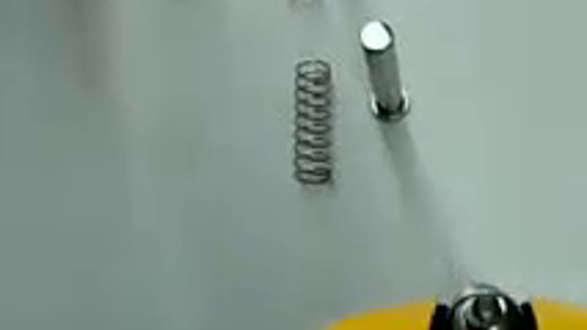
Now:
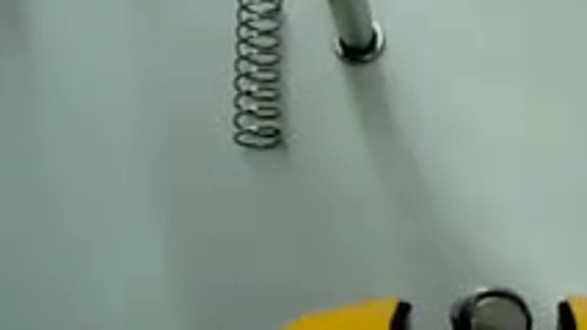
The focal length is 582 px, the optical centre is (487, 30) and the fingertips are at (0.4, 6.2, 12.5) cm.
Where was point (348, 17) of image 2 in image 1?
[387, 89]
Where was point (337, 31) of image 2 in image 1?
[374, 96]
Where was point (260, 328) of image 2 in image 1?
out of view
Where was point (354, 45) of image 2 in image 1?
[386, 107]
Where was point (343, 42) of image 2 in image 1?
[378, 104]
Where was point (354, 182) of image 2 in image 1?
[389, 213]
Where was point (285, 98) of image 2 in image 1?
[333, 146]
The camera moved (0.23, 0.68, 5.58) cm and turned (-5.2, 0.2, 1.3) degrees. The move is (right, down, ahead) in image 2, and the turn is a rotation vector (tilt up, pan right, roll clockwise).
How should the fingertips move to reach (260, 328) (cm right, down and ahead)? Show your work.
Same point in image 1: out of view, so can't triangulate
Estimated depth ~ 14.7 cm
Right of the camera ~ -6.7 cm
Down from the camera ~ 8.9 cm
Offset = (right, down, depth) - fingertips = (-6.7, 8.9, 14.7) - (0.4, 6.2, 12.5) = (-7.1, 2.7, 2.2) cm
Between the fingers? no
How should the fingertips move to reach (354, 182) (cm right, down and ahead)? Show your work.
Same point in image 1: (389, 213)
Lens distortion: small
Without the rotation = (389, 213) rotated by (5.2, -0.2, -1.3) degrees = (393, 159)
Disparity in x = 393 - 354 = 39 px
Pixels from centre = 393 - 487 = -94 px
Depth = (focal length * move right - pixels from centre * move ahead) / disparity = (582 * 0.23 - (-94) * 5.58) / 39 = (133.86 - (-524.52)) / 39 = 658.38 / 39 = 16.9 cm
Right of the camera ~ -4.0 cm
Down from the camera ~ 4.6 cm
Offset = (right, down, depth) - fingertips = (-4.0, 4.6, 16.9) - (0.4, 6.2, 12.5) = (-4.4, -1.6, 4.4) cm
Between the fingers? no
